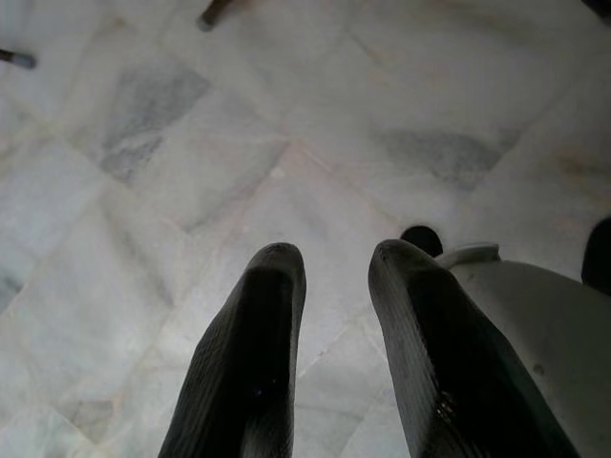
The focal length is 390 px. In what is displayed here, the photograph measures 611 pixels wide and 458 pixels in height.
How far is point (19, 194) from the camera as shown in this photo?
0.784 metres

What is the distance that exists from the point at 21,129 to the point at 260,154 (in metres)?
0.517

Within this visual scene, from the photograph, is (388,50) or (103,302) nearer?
(388,50)

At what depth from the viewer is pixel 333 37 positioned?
637 millimetres

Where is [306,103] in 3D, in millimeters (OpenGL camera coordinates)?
(-4, 209, -650)

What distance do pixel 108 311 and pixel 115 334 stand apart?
0.046 metres

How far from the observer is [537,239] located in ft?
1.957

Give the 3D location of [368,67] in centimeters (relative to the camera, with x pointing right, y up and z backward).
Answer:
(9.6, 26.2, -63.0)

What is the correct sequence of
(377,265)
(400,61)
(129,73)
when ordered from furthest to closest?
(129,73) → (400,61) → (377,265)

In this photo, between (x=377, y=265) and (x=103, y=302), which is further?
(x=103, y=302)

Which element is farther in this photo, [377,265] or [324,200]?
[324,200]

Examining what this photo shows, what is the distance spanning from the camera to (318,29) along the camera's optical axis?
0.640 meters

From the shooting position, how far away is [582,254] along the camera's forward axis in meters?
0.584

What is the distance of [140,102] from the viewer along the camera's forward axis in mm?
710

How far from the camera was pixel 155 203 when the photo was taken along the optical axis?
0.710 metres

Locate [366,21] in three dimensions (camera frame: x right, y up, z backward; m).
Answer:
(0.091, 0.335, -0.627)

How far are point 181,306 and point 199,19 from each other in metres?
0.508

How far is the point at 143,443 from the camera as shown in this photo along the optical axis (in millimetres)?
740

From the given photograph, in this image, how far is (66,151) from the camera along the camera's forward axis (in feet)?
2.474

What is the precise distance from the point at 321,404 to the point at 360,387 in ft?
0.245

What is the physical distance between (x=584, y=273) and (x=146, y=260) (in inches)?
28.54

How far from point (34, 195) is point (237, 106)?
0.458 metres

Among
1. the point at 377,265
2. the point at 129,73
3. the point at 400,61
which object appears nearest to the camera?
the point at 377,265
